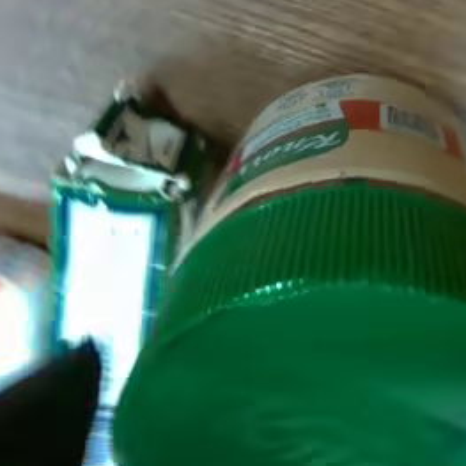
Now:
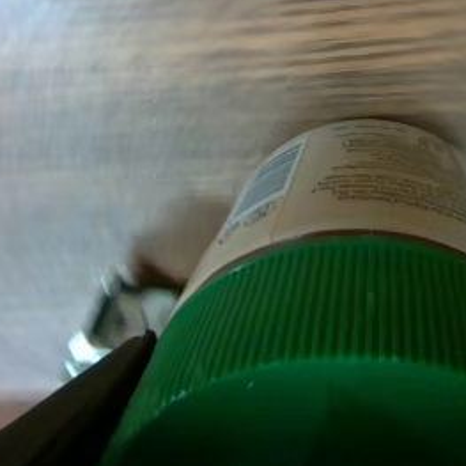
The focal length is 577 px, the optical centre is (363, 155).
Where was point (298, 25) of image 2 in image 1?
out of view
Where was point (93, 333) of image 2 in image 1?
[97, 134]
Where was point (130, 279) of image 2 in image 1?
[140, 100]
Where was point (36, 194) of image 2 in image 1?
out of view
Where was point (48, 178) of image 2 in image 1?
out of view
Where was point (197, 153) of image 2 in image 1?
out of view
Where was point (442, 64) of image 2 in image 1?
out of view
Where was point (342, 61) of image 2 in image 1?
out of view
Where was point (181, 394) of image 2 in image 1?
on the gripper
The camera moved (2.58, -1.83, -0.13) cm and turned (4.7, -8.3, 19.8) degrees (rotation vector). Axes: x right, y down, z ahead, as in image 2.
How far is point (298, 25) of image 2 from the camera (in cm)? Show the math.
Same point in image 1: out of view, so can't triangulate
Estimated depth: about 13.0 cm
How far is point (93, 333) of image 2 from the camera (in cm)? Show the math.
Same point in image 1: (97, 134)
Lens distortion: small
Without the rotation = (97, 134) rotated by (-4.7, 8.3, -19.8) degrees = (206, 254)
Parallax in x = 206 - 93 = 113 px
Pixels from centre = 206 - 363 = -157 px
Depth = (focal length * move right - pixels from centre * move ahead) / parallax = (577 * 2.58 - (-157) * (-0.13)) / 113 = (1488.66 - 20.41) / 113 = 1468.25 / 113 = 13.0 cm
